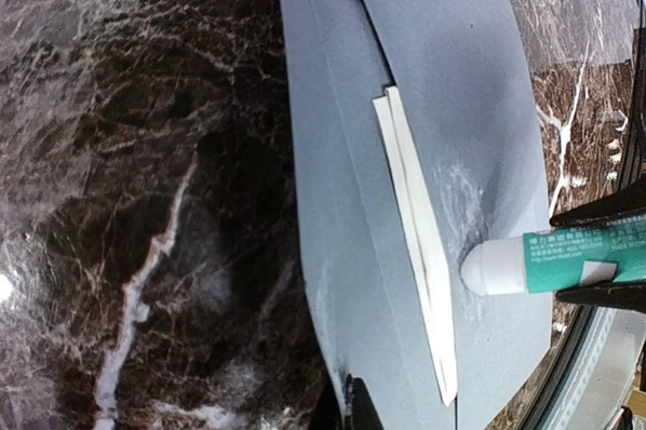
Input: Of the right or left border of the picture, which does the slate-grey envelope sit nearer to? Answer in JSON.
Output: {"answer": "right"}
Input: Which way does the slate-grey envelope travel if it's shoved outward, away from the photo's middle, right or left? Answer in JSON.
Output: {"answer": "right"}
